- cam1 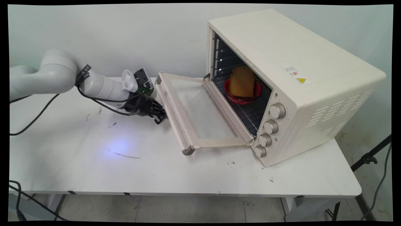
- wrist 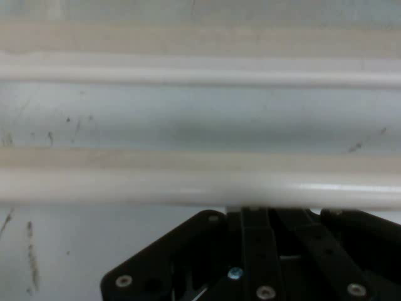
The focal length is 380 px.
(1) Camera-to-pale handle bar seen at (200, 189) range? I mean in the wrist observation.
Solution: 13.6 cm
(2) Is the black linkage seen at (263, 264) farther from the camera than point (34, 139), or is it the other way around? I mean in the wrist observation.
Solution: point (34, 139)
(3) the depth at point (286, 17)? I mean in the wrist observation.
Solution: 30.9 cm
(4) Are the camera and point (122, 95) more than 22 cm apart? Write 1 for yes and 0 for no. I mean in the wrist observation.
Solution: 1
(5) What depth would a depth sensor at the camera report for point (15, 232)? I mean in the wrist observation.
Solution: 24.3 cm
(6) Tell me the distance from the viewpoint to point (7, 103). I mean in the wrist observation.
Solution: 28.0 cm
